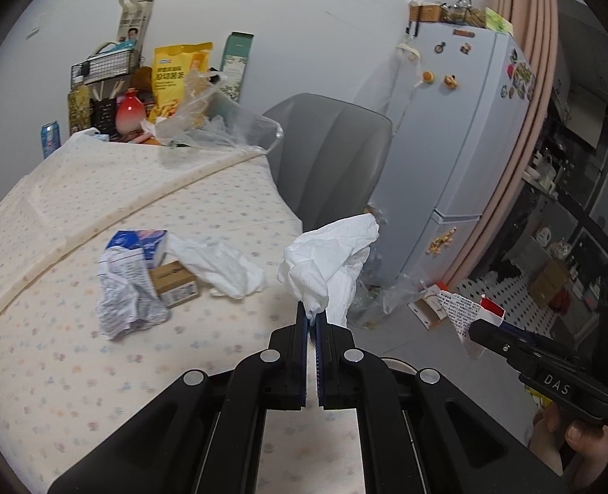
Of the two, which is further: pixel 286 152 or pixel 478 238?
pixel 478 238

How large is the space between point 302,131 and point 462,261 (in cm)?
114.1

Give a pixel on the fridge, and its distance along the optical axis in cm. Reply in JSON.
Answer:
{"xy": [460, 131], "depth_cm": 71.8}

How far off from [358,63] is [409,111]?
0.322m

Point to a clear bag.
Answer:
(213, 127)

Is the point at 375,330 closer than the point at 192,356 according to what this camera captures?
No

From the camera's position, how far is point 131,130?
1.739ft

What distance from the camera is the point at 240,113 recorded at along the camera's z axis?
18.83 inches

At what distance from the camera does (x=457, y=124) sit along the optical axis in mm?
722

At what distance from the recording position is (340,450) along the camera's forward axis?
0.134 metres

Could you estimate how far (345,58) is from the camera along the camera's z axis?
32.82 inches

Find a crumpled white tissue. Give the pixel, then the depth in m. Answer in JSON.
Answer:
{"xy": [331, 253], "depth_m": 0.142}

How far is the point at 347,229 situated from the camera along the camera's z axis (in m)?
0.164

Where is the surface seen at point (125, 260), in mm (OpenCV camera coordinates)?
(-138, 10, 154)

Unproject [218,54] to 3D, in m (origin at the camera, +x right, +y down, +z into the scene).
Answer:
(-0.323, -0.716, 0.666)

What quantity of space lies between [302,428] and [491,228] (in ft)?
4.436

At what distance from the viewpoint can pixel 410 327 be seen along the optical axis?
114.5 centimetres

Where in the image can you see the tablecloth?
[109, 370]

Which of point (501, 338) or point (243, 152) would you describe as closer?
point (501, 338)

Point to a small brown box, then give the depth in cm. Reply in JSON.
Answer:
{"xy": [175, 284], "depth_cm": 18.8}

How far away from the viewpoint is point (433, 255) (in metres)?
1.050

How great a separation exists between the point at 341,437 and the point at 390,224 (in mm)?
1124
